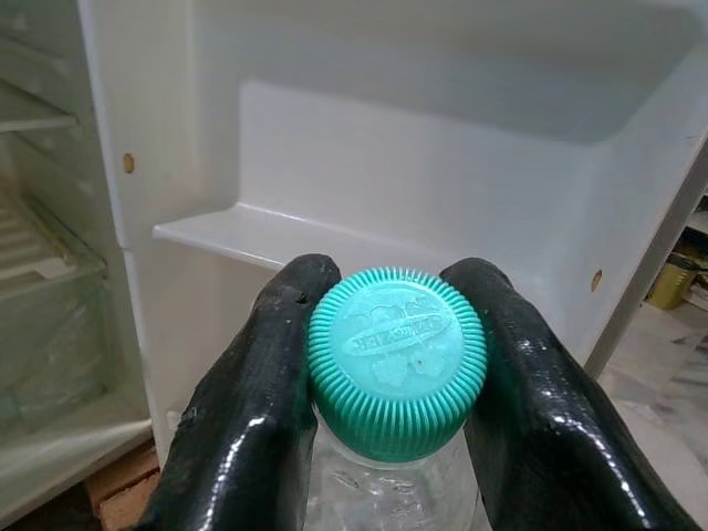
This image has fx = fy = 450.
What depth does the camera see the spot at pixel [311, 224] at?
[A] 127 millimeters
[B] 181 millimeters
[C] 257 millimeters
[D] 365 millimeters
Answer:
D
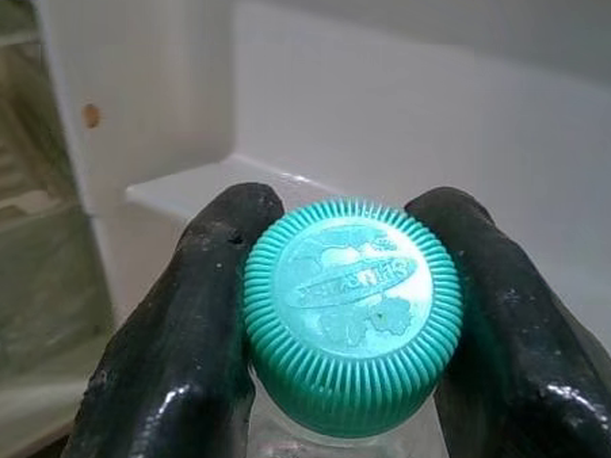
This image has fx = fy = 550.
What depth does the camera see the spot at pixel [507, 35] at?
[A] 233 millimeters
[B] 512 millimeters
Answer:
A
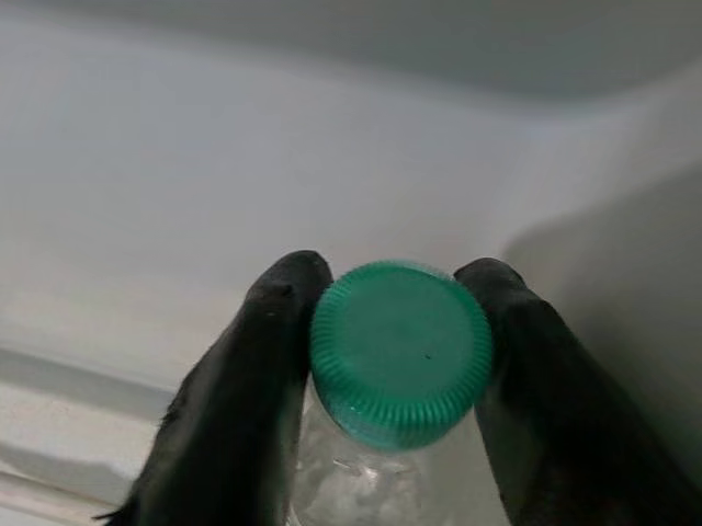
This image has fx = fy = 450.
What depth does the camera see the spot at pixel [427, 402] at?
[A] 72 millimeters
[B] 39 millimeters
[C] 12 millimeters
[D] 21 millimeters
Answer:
A
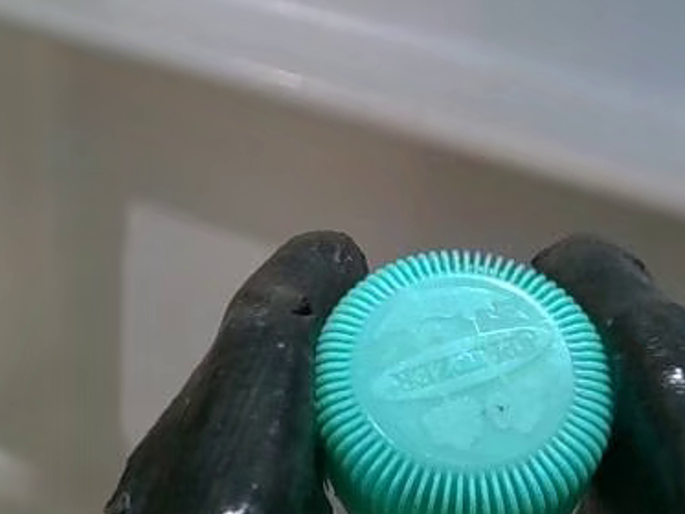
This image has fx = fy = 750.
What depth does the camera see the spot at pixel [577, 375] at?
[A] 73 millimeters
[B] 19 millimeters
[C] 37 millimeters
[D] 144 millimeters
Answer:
A
